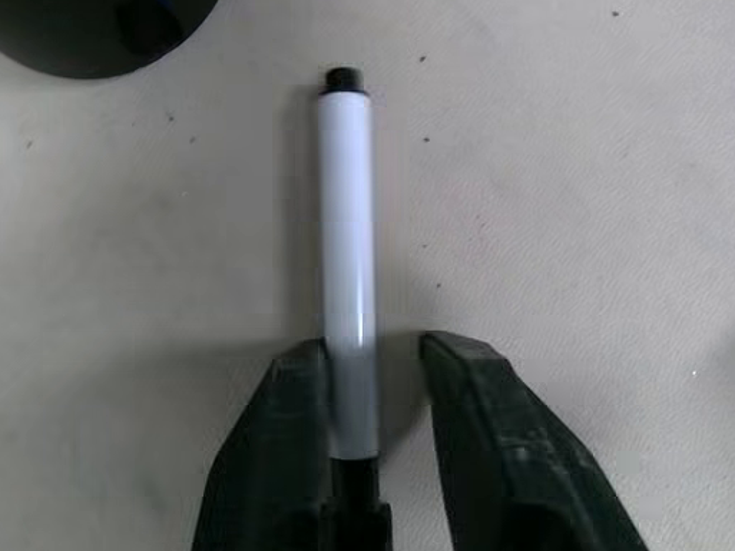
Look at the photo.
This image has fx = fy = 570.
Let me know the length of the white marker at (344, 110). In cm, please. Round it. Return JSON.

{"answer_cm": 7}

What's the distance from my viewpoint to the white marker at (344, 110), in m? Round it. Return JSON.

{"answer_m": 0.11}

